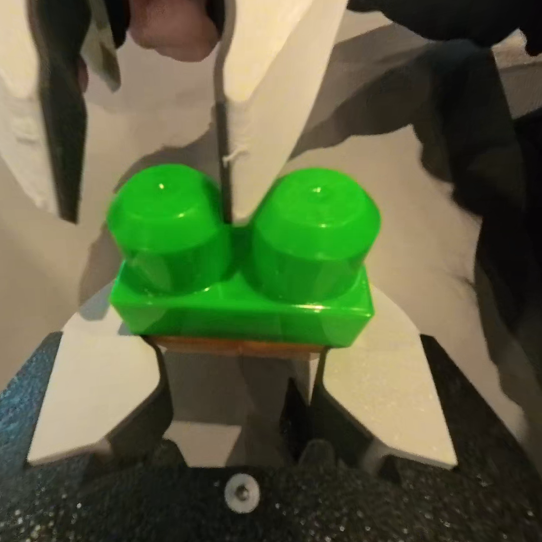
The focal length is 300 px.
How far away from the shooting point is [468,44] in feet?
0.96

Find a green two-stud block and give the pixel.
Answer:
(241, 261)

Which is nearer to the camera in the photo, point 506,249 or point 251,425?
point 251,425

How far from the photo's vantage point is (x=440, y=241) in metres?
0.22

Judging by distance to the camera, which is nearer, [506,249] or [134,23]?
[134,23]

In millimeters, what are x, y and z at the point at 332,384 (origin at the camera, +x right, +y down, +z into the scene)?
(14, 28, 73)

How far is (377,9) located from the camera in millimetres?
203

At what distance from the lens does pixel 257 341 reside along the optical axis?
0.08 meters

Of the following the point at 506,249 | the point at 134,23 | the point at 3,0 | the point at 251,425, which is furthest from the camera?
the point at 506,249

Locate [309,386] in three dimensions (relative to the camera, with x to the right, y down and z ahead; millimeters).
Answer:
(22, 70, 180)

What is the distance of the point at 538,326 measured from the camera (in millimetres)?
206

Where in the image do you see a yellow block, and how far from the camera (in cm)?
(241, 345), 8.9 cm

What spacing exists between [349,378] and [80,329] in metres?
0.08

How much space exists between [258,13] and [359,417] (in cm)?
7.8

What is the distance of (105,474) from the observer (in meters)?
0.06

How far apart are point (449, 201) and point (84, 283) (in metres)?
0.26

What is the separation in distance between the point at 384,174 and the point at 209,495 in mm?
238

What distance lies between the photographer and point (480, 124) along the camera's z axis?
0.855ft

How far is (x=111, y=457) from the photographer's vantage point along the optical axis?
0.06 m
